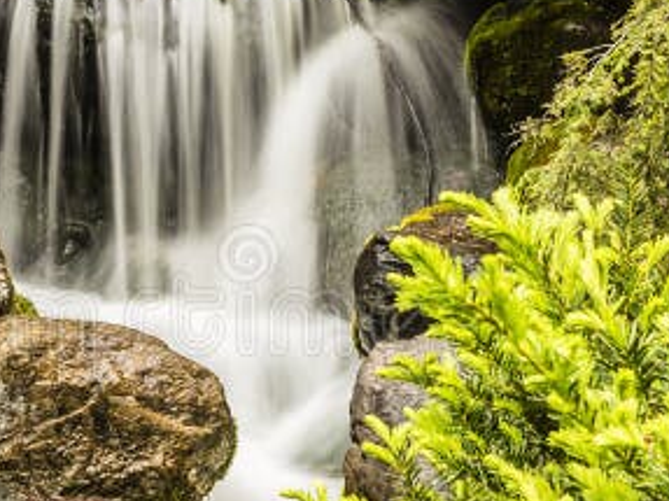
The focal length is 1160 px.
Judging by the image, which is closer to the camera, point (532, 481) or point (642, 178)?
point (532, 481)

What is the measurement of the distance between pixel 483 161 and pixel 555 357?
9124 mm

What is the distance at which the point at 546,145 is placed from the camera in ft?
28.7

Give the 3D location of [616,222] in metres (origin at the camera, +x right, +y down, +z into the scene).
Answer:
(1.09, -0.11, 4.96)

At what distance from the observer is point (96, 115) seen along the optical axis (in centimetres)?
1015

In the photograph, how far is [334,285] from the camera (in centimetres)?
1007

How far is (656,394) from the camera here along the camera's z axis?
69.0 inches

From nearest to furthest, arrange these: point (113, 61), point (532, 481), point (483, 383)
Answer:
point (532, 481), point (483, 383), point (113, 61)

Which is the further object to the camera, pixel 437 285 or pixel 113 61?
pixel 113 61

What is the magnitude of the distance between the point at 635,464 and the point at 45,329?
623 centimetres

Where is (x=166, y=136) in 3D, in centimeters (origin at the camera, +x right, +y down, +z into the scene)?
(-148, -101, 1024)

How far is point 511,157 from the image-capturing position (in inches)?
372

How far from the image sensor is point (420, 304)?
1.58m

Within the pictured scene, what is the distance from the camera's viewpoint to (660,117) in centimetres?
503

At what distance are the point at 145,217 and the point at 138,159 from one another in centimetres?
52

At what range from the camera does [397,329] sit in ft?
27.1

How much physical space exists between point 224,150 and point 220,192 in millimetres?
378

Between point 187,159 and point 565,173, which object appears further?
point 187,159

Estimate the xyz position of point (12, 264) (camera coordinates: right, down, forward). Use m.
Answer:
(-2.77, 0.11, 9.76)

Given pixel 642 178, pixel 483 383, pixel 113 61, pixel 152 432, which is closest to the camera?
pixel 483 383

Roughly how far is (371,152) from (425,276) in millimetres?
8950

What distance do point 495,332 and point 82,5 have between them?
30.0 ft

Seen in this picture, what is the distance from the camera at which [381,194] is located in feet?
33.9
